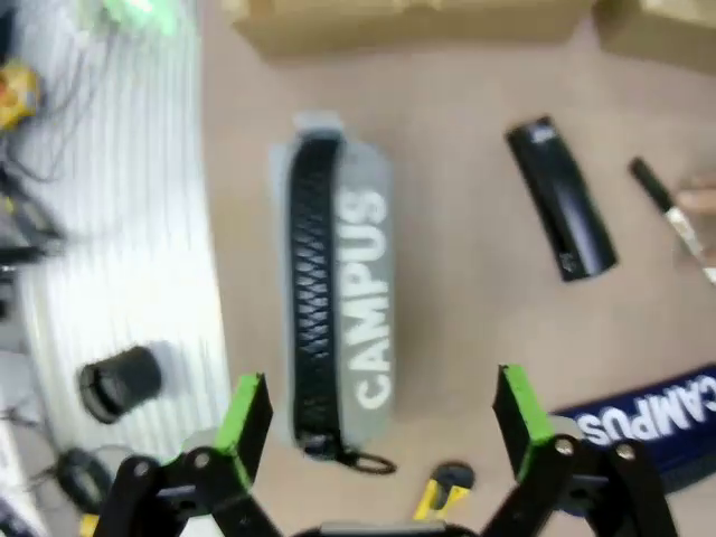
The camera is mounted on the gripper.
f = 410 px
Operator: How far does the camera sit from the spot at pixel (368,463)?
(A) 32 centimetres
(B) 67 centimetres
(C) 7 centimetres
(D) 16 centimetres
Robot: A
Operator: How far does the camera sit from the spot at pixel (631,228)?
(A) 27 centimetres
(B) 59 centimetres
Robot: A
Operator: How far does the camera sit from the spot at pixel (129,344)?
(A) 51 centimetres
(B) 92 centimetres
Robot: A
